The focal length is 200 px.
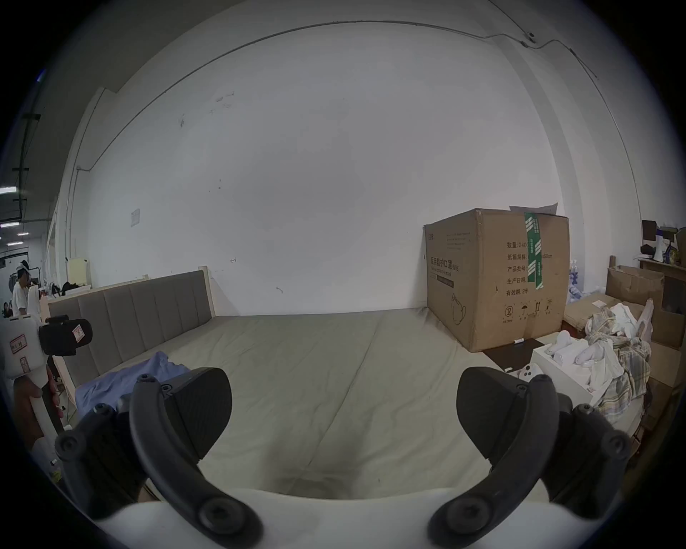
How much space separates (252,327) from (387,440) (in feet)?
3.095

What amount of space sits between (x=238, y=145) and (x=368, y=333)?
1540 mm

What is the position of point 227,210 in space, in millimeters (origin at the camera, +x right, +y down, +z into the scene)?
(-822, -454, 1246)

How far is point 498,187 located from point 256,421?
174.3cm

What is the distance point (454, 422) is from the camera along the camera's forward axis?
32.9cm

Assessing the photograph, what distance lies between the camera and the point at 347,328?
0.979m

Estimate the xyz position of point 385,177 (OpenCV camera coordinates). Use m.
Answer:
(0.258, -0.592, 1.130)

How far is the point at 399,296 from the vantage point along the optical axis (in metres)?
1.218

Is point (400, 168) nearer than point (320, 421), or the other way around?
point (320, 421)

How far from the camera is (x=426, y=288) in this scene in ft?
3.932

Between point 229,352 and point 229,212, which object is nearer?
point 229,352

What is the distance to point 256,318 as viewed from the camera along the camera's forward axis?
1.231 m

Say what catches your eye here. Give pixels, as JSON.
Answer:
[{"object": "shirt", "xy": [122, 378]}]

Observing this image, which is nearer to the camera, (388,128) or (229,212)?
(388,128)

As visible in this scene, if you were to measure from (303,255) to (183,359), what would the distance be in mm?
885

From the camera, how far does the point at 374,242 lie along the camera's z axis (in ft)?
3.912

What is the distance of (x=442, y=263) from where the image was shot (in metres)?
0.910

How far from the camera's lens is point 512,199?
1.047m
